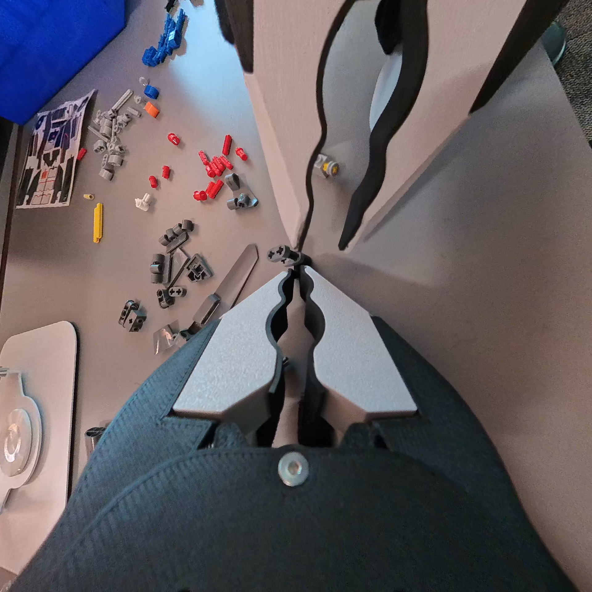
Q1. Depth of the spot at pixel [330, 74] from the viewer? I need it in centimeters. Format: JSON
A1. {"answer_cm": 16.9}

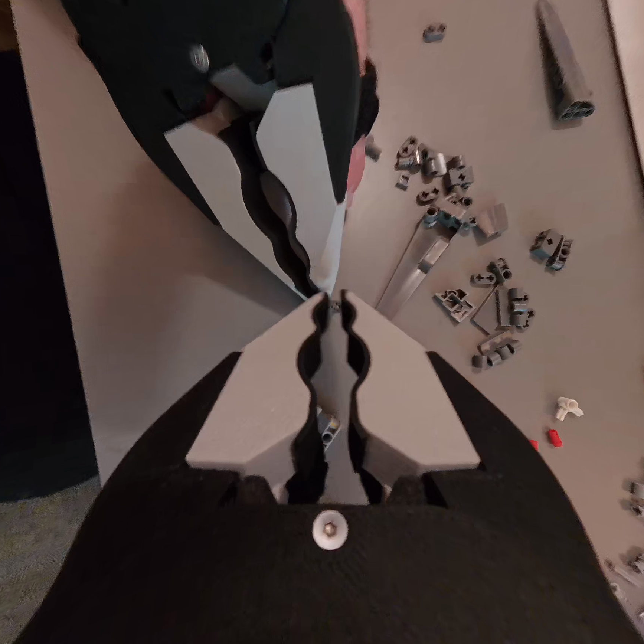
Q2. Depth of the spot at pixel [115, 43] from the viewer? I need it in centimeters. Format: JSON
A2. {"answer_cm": 9.8}

